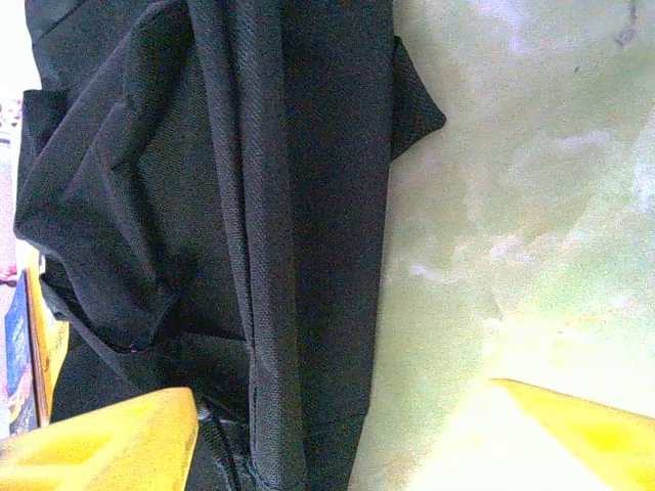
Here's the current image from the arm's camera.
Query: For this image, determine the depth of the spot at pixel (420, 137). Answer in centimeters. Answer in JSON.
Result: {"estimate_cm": 16.0}
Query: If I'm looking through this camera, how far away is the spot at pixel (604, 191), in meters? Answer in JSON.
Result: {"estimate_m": 0.121}
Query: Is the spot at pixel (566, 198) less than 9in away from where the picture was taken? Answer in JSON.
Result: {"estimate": true}
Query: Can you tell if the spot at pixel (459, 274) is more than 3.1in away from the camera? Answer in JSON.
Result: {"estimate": true}
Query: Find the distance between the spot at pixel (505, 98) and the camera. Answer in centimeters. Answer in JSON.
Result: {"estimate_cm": 14.0}
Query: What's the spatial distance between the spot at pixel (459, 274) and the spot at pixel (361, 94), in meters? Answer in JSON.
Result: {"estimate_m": 0.078}
